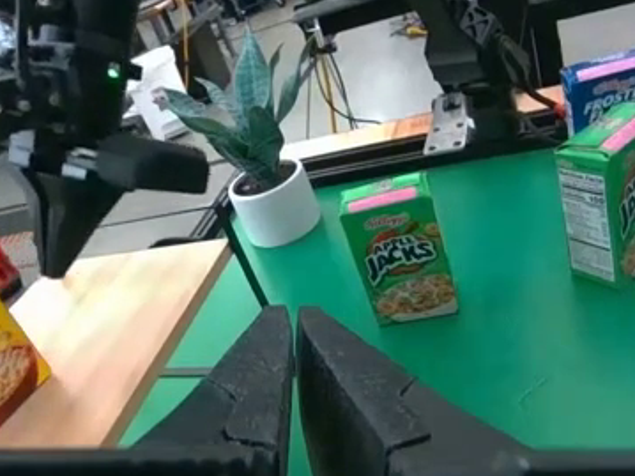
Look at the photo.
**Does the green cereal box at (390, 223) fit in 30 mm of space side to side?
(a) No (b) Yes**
a

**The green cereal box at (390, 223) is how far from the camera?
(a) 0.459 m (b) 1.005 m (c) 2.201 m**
a

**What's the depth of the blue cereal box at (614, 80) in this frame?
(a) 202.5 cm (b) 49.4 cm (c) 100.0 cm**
b

